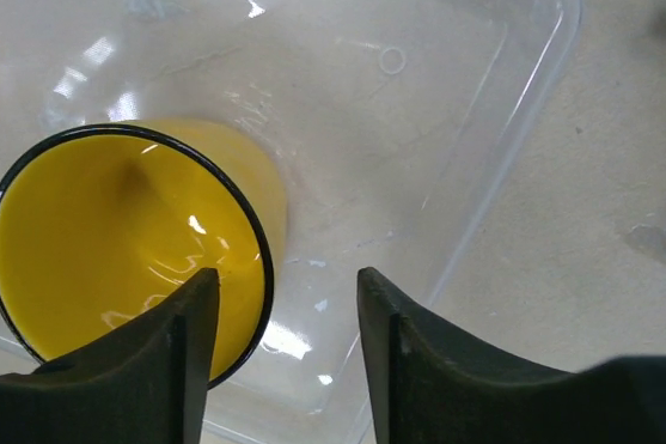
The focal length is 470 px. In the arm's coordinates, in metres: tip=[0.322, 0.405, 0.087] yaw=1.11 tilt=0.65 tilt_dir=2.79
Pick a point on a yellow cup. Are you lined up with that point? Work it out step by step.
Yellow cup: at (109, 213)
Where the gripper would land if lowered vertically: (287, 276)
Gap right in the picture ~ -0.081 m
Gap up in the picture ~ 0.009 m
Picture right, in the arm's axes = (cos(yaw), sin(yaw)) = (cos(1.11), sin(1.11)) = (0.445, 0.896)
Picture up, in the arm's axes = (-sin(yaw), cos(yaw)) = (-0.896, 0.445)
Move = gap right * picture right + gap up * picture up = -0.081 * (0.445, 0.896) + 0.009 * (-0.896, 0.445) = (-0.044, -0.069) m
Goal = tip + move = (0.322, 0.405) + (-0.044, -0.069) = (0.278, 0.336) m
Distance to move = sqrt((-0.044)**2 + (-0.069)**2) = 0.082 m
Lined up (within 0.02 m)? 0.082 >= 0.02, so no
